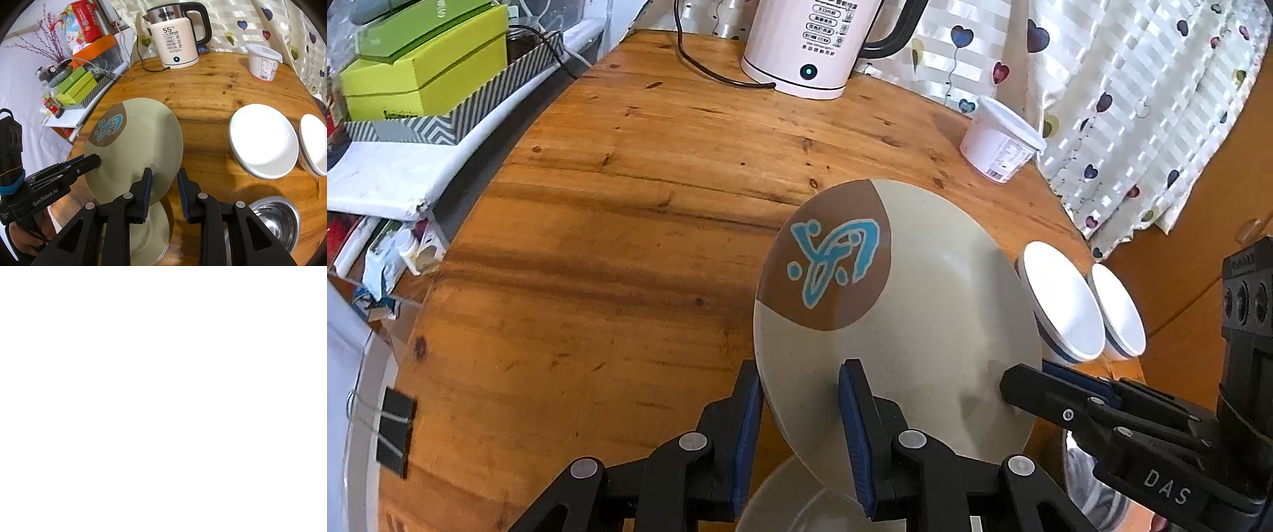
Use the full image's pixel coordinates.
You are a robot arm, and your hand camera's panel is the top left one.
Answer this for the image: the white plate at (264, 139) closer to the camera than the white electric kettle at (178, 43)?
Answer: Yes.
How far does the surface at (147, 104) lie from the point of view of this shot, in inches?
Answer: Approximately 6.2in.
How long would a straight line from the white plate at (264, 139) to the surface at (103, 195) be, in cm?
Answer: Approximately 22.9cm.
